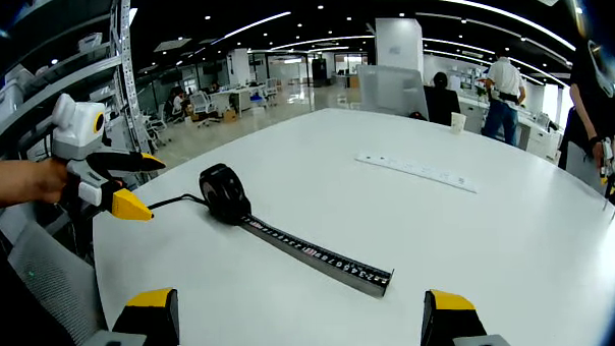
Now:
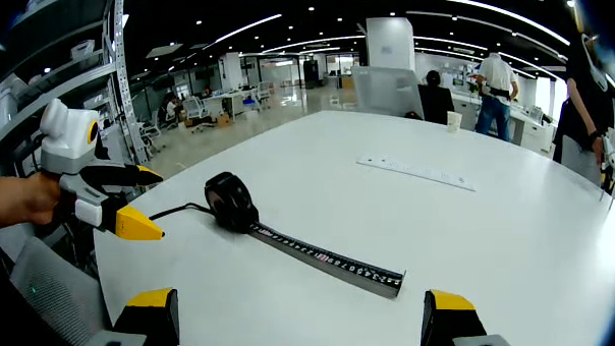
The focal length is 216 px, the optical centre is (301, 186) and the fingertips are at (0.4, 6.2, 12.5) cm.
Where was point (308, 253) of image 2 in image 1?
[296, 247]
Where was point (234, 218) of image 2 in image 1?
[225, 209]
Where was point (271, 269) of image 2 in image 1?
[262, 263]
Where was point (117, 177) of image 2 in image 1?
[121, 163]
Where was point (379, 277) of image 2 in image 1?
[366, 274]
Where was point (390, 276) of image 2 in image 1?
[377, 274]
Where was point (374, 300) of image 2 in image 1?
[362, 298]
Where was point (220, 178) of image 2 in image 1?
[214, 169]
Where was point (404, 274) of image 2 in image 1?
[392, 273]
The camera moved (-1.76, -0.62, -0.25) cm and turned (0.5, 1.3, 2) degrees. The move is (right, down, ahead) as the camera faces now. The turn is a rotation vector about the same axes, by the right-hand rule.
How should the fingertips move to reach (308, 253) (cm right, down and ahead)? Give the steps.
In image 1: (296, 247)
Lens distortion: small
Without the rotation = (296, 247) rotated by (-0.5, -1.3, -2) degrees = (293, 249)
Shift in x = 293 - 308 = -15 px
Pixels from centre = 293 - 301 = -8 px
Depth = (focal length × move right - pixels from centre × move ahead) / shift = (216 × (-1.76) - (-8) × (-0.25)) / (-15) = (-380.16 - 2) / (-15) = -382.16 / (-15) = 25.5 cm
Right of the camera ≈ 0.8 cm
Down from the camera ≈ 8.2 cm
From the fingertips = (right, down, depth) - fingertips = (0.8, 8.2, 25.5) - (0.4, 6.2, 12.5) = (0.4, 2.0, 13.0) cm
Between the fingers? no
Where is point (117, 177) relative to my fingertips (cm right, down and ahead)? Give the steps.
In image 1: (121, 163)
Lens distortion: too large to triangulate
Depth ≈ 20.0 cm
Right of the camera ≈ -23.4 cm
Down from the camera ≈ -1.2 cm
From the fingertips = (right, down, depth) - fingertips = (-23.4, -1.2, 20.0) - (0.4, 6.2, 12.5) = (-23.8, -7.4, 7.5) cm
Between the fingers? no
